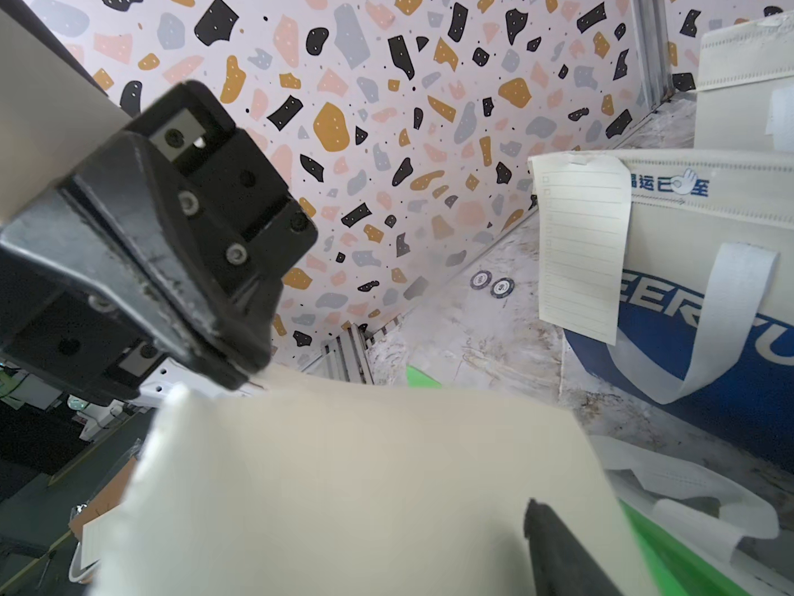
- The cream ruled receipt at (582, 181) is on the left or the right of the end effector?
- right
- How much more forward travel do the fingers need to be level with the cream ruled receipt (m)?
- roughly 0.218 metres
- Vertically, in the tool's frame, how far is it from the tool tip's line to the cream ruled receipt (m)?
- up 0.045 metres
